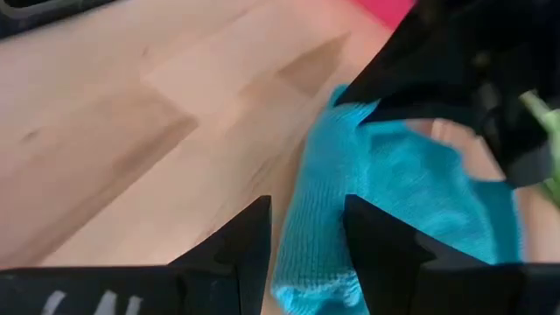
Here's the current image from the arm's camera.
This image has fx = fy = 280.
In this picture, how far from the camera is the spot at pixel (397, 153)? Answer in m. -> Looks like 0.175 meters.
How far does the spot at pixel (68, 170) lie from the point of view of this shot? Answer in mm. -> Somewhere near 114 millimeters.
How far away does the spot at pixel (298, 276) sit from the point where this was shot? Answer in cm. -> Maybe 9.8 centimeters.
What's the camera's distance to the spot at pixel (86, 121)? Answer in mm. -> 127 millimeters.
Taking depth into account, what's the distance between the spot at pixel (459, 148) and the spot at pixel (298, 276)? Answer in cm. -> approx 19.6 centimeters
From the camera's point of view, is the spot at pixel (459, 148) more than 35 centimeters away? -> No
